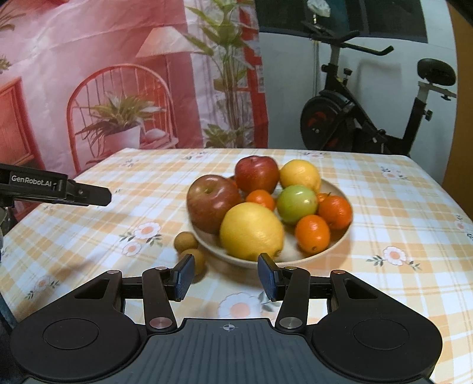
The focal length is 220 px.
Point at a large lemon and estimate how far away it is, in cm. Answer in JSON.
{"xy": [252, 231], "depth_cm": 18.5}
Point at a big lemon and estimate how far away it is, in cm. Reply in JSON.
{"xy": [298, 172], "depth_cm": 26.8}
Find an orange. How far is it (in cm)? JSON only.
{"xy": [312, 232], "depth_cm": 19.8}
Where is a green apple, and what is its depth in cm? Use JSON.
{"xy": [296, 203], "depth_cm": 22.6}
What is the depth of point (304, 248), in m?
0.202
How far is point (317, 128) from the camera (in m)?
1.289
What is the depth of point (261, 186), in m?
0.275
